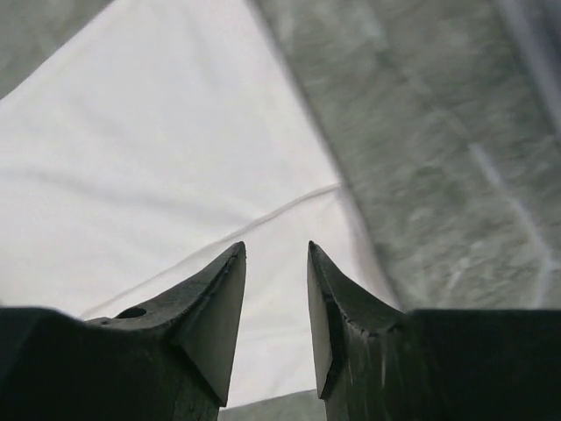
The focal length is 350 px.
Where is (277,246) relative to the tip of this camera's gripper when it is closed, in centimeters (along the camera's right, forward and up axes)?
(-0.2, 11.2, -1.0)

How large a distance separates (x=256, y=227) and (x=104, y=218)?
0.440ft

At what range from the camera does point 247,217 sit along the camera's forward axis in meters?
0.258

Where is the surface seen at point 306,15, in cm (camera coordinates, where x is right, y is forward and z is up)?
(1.1, 20.6, 11.6)

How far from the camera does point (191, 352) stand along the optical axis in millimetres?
72

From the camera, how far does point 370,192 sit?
9.17 inches

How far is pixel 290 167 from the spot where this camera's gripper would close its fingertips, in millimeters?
101

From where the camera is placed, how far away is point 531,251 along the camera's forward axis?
8.78 inches

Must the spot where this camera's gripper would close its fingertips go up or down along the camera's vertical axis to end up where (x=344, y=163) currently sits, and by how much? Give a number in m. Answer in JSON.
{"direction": "up", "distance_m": 0.049}

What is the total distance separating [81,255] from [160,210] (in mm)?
101

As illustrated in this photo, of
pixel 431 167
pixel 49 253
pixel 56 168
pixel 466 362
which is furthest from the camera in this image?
pixel 49 253

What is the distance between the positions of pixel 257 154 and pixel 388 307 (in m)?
0.176

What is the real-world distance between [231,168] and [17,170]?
19.7cm

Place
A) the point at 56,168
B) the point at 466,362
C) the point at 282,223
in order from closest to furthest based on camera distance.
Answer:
the point at 466,362, the point at 282,223, the point at 56,168

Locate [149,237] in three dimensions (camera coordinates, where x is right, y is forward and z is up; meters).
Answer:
(-0.114, 0.285, -0.023)

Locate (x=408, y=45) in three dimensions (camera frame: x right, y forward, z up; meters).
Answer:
(0.071, 0.199, 0.095)

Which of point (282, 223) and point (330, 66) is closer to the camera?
point (330, 66)

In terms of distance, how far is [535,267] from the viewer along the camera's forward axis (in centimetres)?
22.6

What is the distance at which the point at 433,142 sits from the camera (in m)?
0.214

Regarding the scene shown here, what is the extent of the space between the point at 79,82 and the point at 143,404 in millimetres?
266

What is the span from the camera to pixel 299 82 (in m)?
0.219

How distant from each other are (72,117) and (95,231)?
0.096 m

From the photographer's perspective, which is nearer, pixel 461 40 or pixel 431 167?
pixel 461 40

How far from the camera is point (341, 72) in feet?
0.695

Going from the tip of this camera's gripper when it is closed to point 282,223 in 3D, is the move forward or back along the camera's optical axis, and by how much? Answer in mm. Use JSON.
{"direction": "forward", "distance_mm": 105}

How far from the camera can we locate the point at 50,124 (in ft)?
0.885

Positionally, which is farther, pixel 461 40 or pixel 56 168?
pixel 56 168
